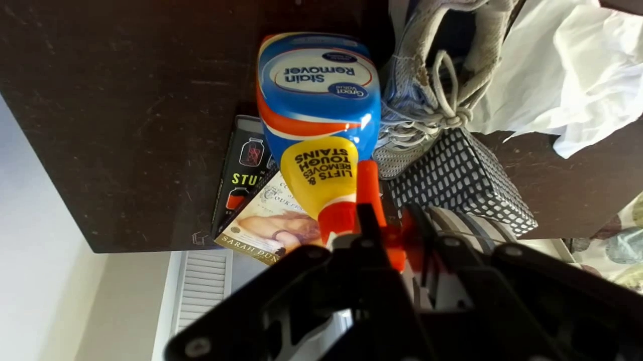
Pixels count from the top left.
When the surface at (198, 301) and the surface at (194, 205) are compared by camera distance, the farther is the surface at (198, 301).
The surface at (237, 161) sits 0.461 m from the camera.
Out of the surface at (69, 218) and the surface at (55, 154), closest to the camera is the surface at (55, 154).
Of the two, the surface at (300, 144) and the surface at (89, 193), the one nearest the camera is the surface at (300, 144).
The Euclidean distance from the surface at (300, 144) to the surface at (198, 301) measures 1.732 m.
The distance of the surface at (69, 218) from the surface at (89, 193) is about 0.732 m.
